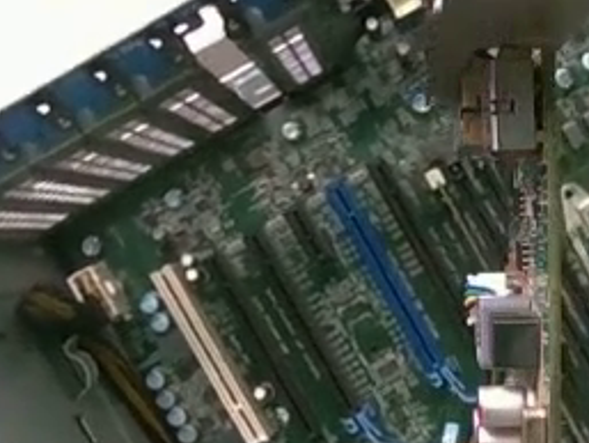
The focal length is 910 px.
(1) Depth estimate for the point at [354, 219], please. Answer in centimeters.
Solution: Somewhere near 38.5 centimeters.
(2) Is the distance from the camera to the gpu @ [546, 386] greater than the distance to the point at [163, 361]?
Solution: no
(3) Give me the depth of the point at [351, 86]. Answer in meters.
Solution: The point at [351, 86] sits about 0.396 meters away.
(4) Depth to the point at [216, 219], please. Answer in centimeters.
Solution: Roughly 40.3 centimeters.
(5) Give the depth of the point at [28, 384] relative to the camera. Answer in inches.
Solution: 13.1 inches, roughly.
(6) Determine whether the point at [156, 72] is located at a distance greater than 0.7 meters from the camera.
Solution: no
